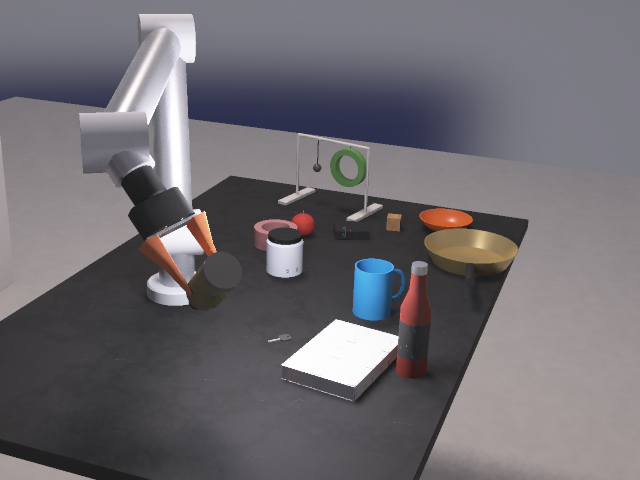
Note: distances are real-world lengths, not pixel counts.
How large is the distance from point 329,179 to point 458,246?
3.591m

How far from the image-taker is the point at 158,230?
4.998 ft

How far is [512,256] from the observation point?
89.98 inches

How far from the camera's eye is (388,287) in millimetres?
1968

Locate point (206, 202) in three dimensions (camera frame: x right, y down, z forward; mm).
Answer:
(-338, -112, 2671)

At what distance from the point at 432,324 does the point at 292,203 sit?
0.841m

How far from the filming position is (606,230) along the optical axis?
5.232 m

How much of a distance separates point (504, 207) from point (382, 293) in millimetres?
3738

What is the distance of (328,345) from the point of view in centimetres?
180.3

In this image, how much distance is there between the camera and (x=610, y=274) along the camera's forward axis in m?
4.626

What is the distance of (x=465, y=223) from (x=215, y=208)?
724mm

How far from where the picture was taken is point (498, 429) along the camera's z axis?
10.689 feet

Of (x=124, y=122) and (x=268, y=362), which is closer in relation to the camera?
(x=124, y=122)

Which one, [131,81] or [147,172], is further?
[131,81]

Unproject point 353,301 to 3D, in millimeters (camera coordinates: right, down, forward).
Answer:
(75, 138, 2006)

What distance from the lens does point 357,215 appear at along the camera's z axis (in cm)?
257.6

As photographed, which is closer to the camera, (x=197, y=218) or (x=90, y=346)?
(x=197, y=218)
